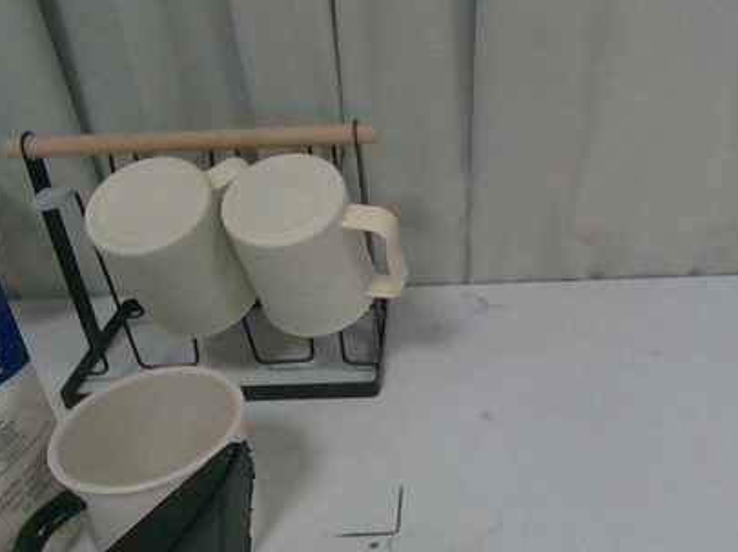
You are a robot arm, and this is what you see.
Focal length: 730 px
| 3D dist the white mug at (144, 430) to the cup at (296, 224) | 145 mm. |
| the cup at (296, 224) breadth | 89 mm. |
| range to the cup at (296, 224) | 414 mm. |
